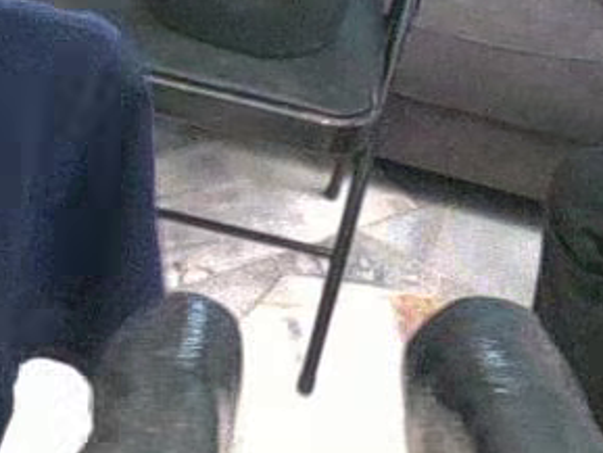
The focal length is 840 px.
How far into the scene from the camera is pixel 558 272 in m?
0.867

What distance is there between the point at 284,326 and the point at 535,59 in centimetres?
49.9

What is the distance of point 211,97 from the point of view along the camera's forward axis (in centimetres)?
87.8

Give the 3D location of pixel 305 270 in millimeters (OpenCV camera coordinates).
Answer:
(5, 67, 1234)

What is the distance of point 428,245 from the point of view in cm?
132.6

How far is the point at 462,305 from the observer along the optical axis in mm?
96

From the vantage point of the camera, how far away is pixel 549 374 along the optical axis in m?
0.083

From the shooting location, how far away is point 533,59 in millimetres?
1178

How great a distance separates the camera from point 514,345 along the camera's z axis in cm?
8.6

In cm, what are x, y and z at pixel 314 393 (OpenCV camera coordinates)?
(1.6, 21.9, 107.3)

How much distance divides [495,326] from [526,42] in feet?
3.747

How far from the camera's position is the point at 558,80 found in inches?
47.04

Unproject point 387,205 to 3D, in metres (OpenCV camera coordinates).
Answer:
(0.137, -0.030, 1.373)

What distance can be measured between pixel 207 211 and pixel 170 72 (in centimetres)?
44.8

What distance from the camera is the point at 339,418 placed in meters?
1.055

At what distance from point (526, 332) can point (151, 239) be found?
270 mm
